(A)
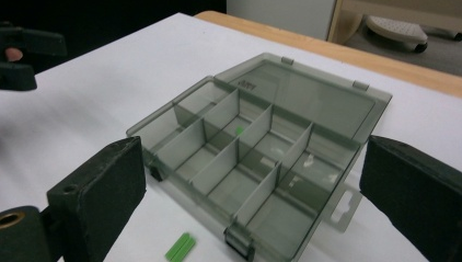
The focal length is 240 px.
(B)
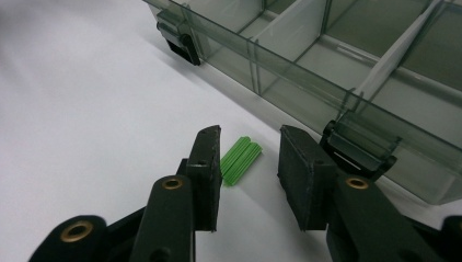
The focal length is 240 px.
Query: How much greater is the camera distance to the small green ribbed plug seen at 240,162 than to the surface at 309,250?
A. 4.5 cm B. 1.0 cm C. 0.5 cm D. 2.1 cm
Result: D
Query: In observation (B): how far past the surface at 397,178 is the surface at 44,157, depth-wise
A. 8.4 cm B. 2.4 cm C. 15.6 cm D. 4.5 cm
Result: D
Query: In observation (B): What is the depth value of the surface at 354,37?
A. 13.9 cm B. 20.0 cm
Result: A
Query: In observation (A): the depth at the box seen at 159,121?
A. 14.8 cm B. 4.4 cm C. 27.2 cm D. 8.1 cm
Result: C
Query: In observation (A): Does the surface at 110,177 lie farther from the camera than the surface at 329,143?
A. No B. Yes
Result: A
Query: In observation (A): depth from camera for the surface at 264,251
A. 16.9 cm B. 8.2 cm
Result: A
